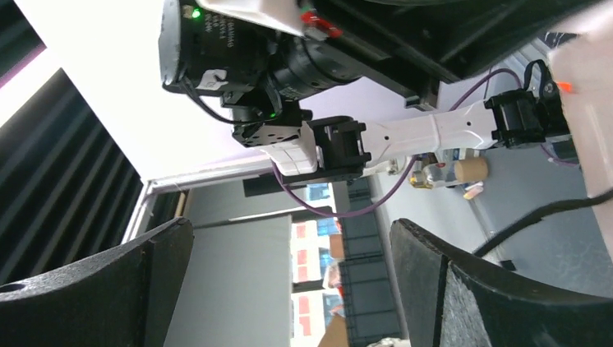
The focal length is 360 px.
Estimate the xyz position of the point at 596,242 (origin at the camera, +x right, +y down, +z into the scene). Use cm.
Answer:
(45.0, 10.6, 54.2)

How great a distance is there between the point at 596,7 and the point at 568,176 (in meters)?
0.546

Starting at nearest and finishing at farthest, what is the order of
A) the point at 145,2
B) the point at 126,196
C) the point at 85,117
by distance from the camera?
the point at 145,2 → the point at 85,117 → the point at 126,196

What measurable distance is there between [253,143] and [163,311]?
0.697 ft

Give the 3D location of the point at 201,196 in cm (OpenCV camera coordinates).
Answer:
(-114.5, 25.7, 389.6)

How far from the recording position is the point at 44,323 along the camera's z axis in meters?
0.064

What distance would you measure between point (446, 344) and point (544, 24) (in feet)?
0.489

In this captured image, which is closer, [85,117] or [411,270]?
[411,270]

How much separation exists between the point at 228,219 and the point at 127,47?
9.936 feet

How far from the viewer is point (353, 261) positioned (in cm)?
285.4

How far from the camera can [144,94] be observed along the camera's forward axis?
819 millimetres

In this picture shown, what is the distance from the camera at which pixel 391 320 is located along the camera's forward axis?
100.15 inches

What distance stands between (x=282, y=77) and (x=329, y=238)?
2.932 meters

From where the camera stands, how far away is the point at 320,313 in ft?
9.514

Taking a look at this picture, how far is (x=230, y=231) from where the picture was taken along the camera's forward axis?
3.570 m

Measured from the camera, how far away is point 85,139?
2.527 meters

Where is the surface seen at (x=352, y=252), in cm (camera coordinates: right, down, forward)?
(37.2, 64.8, 289.6)

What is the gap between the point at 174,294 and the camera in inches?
5.07

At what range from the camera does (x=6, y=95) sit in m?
1.818

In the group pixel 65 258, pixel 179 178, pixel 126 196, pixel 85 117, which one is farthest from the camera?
pixel 126 196

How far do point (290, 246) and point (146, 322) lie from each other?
326.8cm

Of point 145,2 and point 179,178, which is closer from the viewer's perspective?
point 145,2

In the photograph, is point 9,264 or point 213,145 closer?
point 213,145
